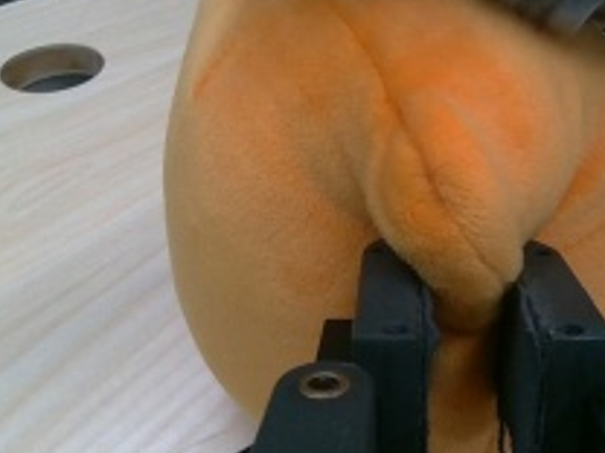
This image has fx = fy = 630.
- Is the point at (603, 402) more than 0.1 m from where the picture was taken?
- No
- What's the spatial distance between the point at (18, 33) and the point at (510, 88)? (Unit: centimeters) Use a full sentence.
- The point at (18, 33) and the point at (510, 88) are 35.4 cm apart.
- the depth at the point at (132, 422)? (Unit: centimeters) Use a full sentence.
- The point at (132, 422) sits 19.4 cm from the camera.
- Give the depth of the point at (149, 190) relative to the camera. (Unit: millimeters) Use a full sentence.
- The camera is separated from the point at (149, 190) by 274 mm.
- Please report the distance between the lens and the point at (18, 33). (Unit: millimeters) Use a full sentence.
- The point at (18, 33) is at a depth of 377 mm.
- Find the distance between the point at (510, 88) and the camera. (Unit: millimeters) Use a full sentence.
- The distance between the lens and the point at (510, 88) is 87 mm.
